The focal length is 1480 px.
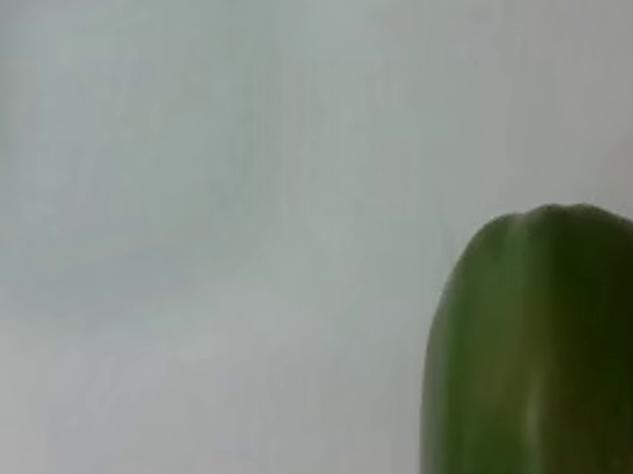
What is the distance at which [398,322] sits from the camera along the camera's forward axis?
23.7 centimetres

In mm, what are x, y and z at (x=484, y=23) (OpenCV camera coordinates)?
(28, -35, 245)

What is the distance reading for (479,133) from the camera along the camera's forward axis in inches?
9.47

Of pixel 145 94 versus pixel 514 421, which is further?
pixel 145 94

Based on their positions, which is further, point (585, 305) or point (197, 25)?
point (197, 25)

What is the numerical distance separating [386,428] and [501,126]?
5.2cm

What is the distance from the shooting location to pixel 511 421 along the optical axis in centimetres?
19.0

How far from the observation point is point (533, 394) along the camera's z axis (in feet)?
0.624

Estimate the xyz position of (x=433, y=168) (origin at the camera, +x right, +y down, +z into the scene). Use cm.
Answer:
(1.9, -1.1, 24.1)

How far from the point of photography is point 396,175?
0.242 metres

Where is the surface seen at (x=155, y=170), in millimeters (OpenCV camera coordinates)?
(-27, -11, 253)

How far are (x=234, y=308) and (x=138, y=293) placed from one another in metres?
0.017

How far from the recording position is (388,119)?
24.5 centimetres

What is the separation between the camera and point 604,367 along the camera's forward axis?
0.625ft

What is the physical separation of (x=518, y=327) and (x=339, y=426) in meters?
0.049

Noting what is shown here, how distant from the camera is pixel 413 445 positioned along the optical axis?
9.13 inches

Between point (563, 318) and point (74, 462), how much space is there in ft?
0.299

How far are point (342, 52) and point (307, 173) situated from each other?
0.021 meters

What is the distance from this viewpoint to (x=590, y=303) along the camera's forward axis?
196 mm

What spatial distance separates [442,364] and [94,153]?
82mm
